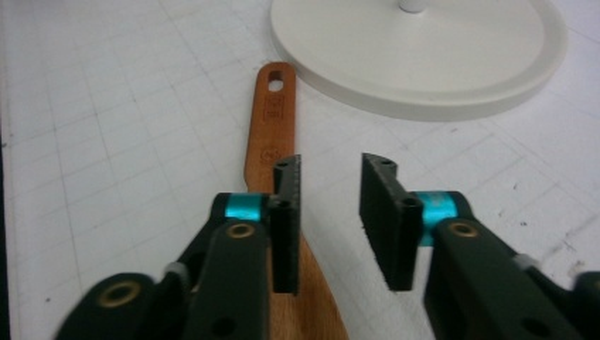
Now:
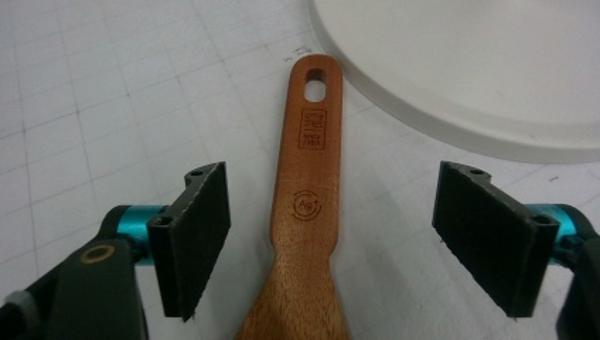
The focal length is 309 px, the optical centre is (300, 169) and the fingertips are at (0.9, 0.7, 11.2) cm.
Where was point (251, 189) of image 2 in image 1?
[229, 153]
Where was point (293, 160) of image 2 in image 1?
[260, 128]
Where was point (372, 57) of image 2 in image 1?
[316, 59]
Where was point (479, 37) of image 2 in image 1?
[396, 41]
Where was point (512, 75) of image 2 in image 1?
[419, 63]
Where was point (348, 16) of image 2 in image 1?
[298, 35]
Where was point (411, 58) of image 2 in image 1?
[345, 58]
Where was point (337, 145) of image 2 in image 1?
[292, 117]
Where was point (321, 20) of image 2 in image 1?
[279, 40]
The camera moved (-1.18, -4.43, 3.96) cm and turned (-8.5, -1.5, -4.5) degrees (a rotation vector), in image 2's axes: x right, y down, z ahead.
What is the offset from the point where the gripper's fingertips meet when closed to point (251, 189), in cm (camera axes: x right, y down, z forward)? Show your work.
Same point in image 1: (229, 153)
Lens distortion: small
With the camera's turn undone = (229, 153) rotated by (8.5, 1.5, 4.5) degrees = (239, 101)
Shift in y = 101 - 189 = -88 px
Pixels from centre = 101 - 169 = -68 px
Depth = (focal length * move down - pixels from centre * move ahead) / shift = (309 * (-4.43) - (-68) * 3.96) / (-88) = (-1368.87 - (-269.28)) / (-88) = -1099.59 / (-88) = 12.5 cm
Right of the camera = (x - centre x) * depth / focal length = (251 - 300) * 12.5 / 309 = -2.0 cm
Down from the camera = (y - centre y) * depth / focal length = (189 - 169) * 12.5 / 309 = 0.8 cm
Offset = (right, down, depth) - fingertips = (-2.0, 0.8, 12.5) - (0.9, 0.7, 11.2) = (-2.9, 0.1, 1.3) cm
Between the fingers? maybe
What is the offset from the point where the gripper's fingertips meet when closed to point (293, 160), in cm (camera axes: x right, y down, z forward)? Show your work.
Same point in image 1: (260, 128)
Lens distortion: small
With the camera's turn undone = (260, 128) rotated by (8.5, 1.5, 4.5) degrees = (272, 77)
Shift in y = 77 - 160 = -83 px
Pixels from centre = 77 - 169 = -92 px
Depth = (focal length * move down - pixels from centre * move ahead) / shift = (309 * (-4.43) - (-92) * 3.96) / (-83) = (-1368.87 - (-364.32)) / (-83) = -1004.55 / (-83) = 12.1 cm
Right of the camera = (x - centre x) * depth / focal length = (293 - 300) * 12.1 / 309 = -0.3 cm
Down from the camera = (y - centre y) * depth / focal length = (160 - 169) * 12.1 / 309 = -0.4 cm
Offset = (right, down, depth) - fingertips = (-0.3, -0.4, 12.1) - (0.9, 0.7, 11.2) = (-1.2, -1.1, 0.9) cm
Between the fingers? maybe
